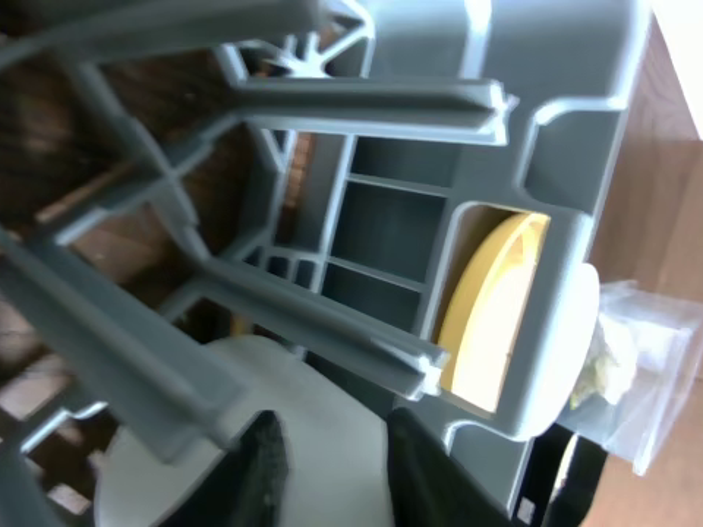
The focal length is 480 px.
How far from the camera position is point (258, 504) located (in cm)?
6.8

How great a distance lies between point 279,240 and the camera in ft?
0.56

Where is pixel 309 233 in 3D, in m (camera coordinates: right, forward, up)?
(-0.015, 0.174, 0.011)

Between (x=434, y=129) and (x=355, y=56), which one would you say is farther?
(x=355, y=56)

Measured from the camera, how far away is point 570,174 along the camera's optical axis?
4.89 inches

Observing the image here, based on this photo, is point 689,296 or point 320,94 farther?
point 689,296

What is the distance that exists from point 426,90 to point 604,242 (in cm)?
51.1

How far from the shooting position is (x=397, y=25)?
157 mm

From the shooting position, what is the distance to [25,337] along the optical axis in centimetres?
11.8

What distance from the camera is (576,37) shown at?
0.12 metres

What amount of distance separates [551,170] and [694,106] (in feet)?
2.47

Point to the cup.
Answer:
[339, 395]

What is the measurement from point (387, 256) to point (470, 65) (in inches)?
2.53

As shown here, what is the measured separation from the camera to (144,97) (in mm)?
126

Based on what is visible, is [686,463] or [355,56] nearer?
[355,56]

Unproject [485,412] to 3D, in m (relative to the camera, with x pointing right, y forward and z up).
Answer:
(0.039, 0.142, -0.044)

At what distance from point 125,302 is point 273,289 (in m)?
0.05

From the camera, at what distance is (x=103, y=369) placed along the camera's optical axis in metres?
0.09
